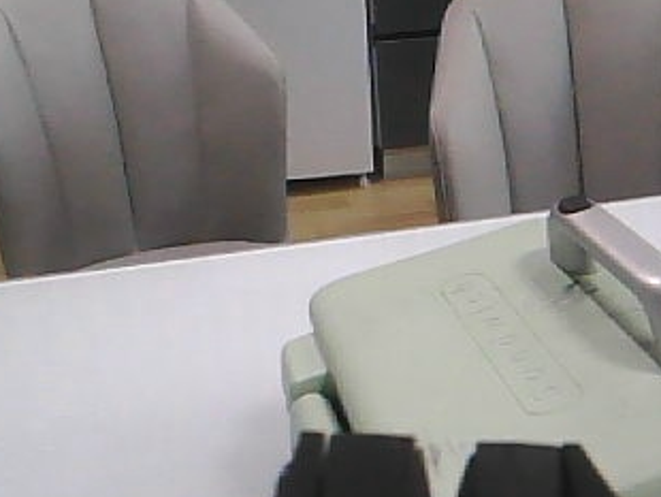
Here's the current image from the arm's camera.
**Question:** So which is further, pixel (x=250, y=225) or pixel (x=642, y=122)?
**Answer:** Pixel (x=250, y=225) sits farther back.

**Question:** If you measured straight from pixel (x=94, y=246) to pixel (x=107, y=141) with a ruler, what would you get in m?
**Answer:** I get 0.17 m.

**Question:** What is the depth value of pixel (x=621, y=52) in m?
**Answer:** The depth is 1.44 m.

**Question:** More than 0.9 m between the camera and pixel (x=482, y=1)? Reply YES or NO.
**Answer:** YES.

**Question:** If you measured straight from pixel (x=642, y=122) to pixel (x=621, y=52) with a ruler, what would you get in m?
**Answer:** About 0.10 m, straight-line.

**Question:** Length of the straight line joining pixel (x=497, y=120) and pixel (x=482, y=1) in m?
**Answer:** Approximately 0.17 m.

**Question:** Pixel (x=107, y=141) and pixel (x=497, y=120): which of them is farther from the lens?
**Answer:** I think pixel (x=107, y=141).

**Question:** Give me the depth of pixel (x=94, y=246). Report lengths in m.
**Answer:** I'd estimate 1.76 m.

